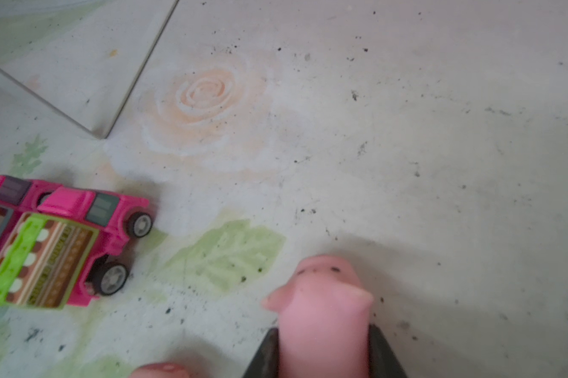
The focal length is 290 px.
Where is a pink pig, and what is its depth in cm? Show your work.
Position in the image: (323, 302)
Opposite edges: (279, 337), (367, 337)
Apparent span = 367 − 279 = 88 px
True span ≈ 2.6 cm
Distance from the camera = focal length × true span / apparent span = 290 × 2.6 / 88 = 8.6 cm
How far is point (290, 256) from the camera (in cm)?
12.1
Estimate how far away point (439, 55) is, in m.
0.15
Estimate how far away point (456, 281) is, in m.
0.11
